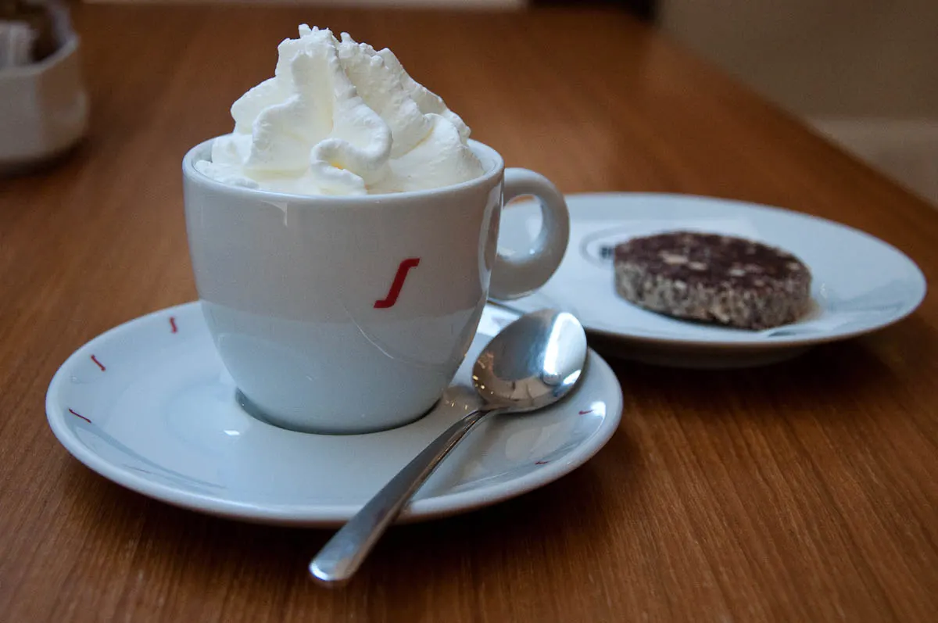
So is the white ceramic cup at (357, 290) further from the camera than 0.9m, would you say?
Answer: Nope
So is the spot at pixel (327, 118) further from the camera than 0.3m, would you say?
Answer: Yep
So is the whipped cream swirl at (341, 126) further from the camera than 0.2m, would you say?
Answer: Yep
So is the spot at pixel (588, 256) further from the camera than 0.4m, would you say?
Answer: Yep
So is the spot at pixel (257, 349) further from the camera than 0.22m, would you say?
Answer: Yep
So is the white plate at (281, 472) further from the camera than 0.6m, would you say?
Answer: Nope
